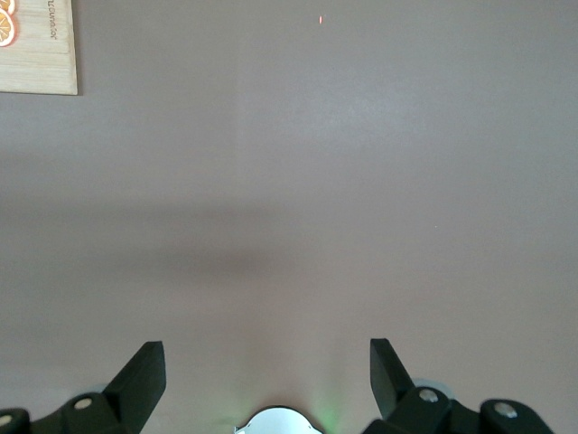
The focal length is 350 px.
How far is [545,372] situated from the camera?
0.69m

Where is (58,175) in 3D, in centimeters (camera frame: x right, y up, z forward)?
(-42.5, 7.8, 63.1)

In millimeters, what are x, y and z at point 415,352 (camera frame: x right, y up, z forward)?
(248, -266, 691)

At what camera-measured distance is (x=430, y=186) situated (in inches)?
24.79

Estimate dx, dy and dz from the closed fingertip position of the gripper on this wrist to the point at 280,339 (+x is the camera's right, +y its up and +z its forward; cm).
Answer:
(-1.1, -17.9, 52.5)

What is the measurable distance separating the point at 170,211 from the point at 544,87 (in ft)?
2.27

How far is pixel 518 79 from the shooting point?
0.59 metres

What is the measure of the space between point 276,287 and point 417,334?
0.29m

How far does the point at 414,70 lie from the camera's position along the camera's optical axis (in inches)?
23.35

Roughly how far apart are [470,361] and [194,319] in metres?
0.56

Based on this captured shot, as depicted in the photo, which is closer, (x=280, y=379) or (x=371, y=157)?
(x=371, y=157)

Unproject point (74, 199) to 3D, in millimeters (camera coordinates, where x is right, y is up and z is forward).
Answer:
(-400, 35, 640)

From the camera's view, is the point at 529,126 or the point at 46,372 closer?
the point at 529,126

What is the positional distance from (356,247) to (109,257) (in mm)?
467

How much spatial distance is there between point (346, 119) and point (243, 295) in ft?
1.23

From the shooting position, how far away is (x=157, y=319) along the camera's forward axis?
2.242 ft

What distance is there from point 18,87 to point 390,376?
29.34 inches

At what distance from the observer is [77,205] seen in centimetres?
64.2

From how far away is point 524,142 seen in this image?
613 millimetres

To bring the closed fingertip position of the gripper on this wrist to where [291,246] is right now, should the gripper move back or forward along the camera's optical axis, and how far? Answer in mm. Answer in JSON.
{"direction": "forward", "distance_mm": 489}

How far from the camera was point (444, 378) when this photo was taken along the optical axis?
0.70 meters

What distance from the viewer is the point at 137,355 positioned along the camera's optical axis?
133 millimetres

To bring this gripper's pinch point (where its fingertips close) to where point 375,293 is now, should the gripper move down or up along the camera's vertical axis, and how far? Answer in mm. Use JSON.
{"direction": "down", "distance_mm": 84}

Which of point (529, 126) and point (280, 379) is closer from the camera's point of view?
point (529, 126)

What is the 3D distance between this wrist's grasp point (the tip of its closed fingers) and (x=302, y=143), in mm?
494
